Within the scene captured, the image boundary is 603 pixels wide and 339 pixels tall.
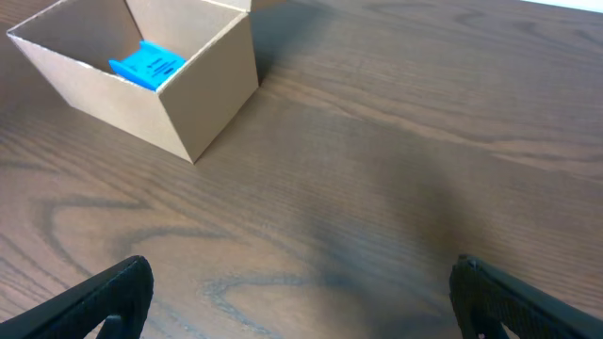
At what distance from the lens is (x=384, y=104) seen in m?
0.367

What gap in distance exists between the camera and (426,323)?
9.33 inches

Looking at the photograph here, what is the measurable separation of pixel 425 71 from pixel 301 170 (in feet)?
0.742

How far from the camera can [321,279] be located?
0.257 metres

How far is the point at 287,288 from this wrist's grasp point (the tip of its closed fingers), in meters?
0.172

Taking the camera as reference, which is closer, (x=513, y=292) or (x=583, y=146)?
(x=513, y=292)

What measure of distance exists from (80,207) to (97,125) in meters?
0.108

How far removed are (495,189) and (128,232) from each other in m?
0.355

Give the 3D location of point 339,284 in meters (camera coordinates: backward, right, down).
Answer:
(-0.254, 0.034, 0.097)

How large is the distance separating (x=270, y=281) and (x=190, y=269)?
7.0cm

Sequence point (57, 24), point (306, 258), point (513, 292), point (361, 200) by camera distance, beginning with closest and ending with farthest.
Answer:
point (513, 292), point (306, 258), point (361, 200), point (57, 24)

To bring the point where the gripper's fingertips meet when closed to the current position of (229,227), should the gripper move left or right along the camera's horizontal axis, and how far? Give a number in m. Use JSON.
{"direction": "left", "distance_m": 0.064}

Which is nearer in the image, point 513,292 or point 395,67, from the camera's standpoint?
point 513,292

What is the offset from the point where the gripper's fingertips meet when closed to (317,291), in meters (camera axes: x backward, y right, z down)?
(-0.157, 0.015, 0.067)

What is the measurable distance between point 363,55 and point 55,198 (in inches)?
15.70

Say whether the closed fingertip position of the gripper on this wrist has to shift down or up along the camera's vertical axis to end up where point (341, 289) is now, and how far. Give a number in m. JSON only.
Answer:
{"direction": "down", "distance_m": 0.066}

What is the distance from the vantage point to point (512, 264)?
0.856 feet

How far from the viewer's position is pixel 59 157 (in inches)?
13.00

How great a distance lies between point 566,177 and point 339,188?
23.2 centimetres

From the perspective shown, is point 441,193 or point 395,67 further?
point 395,67

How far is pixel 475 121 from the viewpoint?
350mm

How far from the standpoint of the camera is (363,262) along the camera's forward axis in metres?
0.264

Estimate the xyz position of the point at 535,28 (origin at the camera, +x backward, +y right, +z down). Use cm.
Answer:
(-44.9, 35.2, -20.7)

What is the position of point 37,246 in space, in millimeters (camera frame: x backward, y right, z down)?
(-276, -238, 71)

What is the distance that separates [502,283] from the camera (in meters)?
0.073

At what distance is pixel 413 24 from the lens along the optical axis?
0.459m

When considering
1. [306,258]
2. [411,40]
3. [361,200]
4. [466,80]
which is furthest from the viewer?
[411,40]
